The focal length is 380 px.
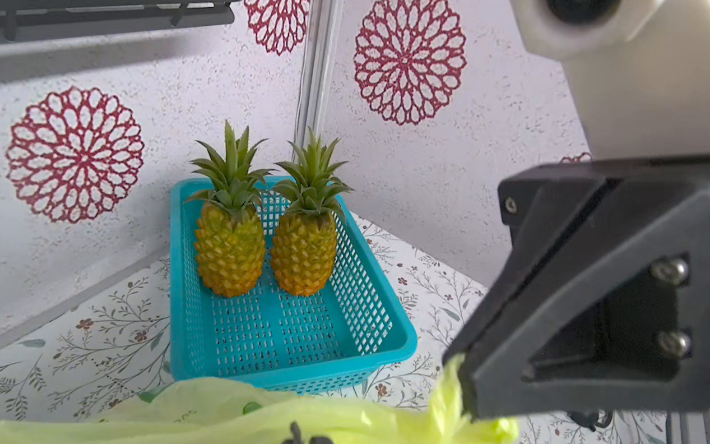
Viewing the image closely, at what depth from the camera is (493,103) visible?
0.641m

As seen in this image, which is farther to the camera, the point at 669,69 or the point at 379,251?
the point at 379,251

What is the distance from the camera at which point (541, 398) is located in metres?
0.110

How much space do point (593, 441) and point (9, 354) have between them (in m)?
0.721

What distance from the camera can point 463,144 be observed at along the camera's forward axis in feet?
2.265

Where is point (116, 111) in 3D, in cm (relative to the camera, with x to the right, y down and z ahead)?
(-30.2, -13.0, 45.3)

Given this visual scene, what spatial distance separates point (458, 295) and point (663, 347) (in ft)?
1.771

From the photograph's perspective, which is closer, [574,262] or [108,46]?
[574,262]

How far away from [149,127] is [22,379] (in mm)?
327

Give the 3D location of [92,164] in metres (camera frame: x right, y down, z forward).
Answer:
(-0.335, -0.069, 0.452)

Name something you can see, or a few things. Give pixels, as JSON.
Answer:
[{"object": "teal mesh plastic basket", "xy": [287, 372]}]

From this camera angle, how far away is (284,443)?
0.086 m

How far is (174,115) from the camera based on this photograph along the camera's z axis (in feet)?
1.744

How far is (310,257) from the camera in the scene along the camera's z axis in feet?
1.700

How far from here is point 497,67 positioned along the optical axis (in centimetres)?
61.7

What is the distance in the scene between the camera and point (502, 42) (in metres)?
0.603

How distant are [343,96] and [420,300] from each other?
16.19 inches

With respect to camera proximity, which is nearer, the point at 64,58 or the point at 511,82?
the point at 64,58
